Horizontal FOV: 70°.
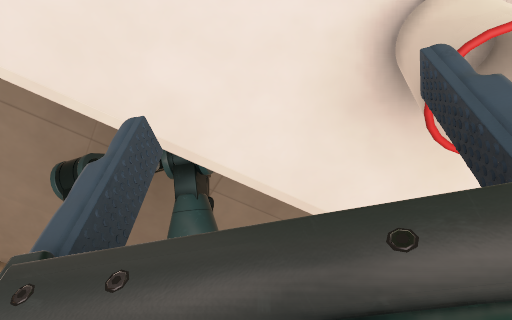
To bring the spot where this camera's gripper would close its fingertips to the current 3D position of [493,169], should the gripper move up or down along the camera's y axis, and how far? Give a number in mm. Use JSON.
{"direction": "down", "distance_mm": 25}

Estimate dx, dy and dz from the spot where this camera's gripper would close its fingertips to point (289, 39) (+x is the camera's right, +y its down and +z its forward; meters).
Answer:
(0.023, -0.091, 0.194)

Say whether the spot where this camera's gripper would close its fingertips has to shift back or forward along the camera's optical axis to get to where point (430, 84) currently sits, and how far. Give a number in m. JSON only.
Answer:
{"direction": "back", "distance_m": 0.023}

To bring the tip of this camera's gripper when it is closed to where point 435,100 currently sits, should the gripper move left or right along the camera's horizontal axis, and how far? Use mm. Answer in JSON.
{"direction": "right", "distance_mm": 53}

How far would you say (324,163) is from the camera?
43.3 cm

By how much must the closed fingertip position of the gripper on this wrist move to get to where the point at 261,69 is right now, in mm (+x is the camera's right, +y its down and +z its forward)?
(-3, -67, 213)

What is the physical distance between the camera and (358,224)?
0.062 meters

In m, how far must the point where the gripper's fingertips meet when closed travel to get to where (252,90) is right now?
0.233

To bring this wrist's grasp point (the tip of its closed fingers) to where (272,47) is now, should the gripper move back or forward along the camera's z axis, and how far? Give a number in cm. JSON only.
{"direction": "forward", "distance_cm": 19.9}

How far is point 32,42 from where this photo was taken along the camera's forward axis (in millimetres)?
357

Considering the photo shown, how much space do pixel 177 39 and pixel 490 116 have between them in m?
0.306

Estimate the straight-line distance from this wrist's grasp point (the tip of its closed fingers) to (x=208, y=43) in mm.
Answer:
225

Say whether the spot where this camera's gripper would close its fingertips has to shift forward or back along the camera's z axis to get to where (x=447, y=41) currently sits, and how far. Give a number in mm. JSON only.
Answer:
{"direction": "forward", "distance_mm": 101}

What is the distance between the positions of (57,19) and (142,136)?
0.266m

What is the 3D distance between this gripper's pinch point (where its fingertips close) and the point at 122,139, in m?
0.063

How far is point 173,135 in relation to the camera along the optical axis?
417 millimetres

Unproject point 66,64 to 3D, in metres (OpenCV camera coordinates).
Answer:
(-0.190, -0.096, 0.369)

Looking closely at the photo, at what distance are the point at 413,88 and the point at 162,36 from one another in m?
0.229

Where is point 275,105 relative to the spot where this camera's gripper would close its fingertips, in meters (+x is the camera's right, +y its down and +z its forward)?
(0.012, -0.035, 0.237)

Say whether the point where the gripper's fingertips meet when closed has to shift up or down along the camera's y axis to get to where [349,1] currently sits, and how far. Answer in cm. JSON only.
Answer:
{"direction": "up", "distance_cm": 11.6}
